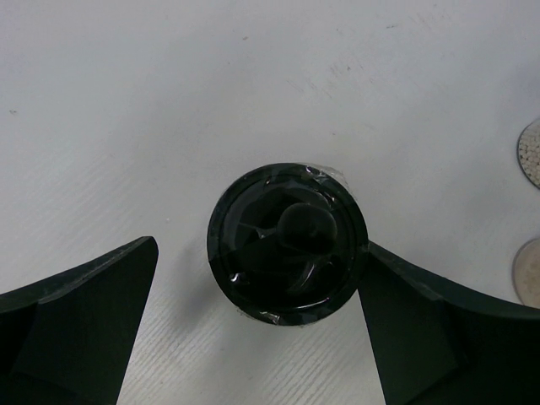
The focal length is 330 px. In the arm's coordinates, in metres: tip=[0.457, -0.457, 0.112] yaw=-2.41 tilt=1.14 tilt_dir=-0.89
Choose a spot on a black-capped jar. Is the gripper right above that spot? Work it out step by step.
Black-capped jar: at (287, 243)
Spot straight below the gripper: (254, 245)
Offset right in the picture ~ 0.006 m
Offset up in the picture ~ -0.007 m
Picture right, in the arm's axes = (cos(yaw), sin(yaw)) = (cos(-2.41), sin(-2.41)) = (-0.744, -0.668)
Picture up, in the arm's axes = (-sin(yaw), cos(yaw)) = (0.668, -0.744)
Move = offset right * picture right + offset up * picture up = 0.006 * (-0.744, -0.668) + (-0.007) * (0.668, -0.744) = (-0.009, 0.001) m
New position = tip + move = (0.457, -0.457) + (-0.009, 0.001) = (0.448, -0.456) m
Distance to move = sqrt((-0.009)**2 + 0.001**2) = 0.009 m
Lined up (within 0.02 m)? 0.009 < 0.02, so yes
